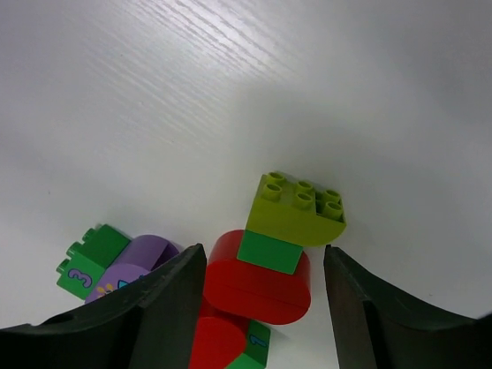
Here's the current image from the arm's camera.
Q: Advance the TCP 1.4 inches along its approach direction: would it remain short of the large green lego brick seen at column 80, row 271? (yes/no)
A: No.
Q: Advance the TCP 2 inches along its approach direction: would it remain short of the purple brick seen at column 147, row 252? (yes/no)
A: No.
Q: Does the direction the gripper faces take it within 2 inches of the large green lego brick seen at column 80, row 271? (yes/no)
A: No.
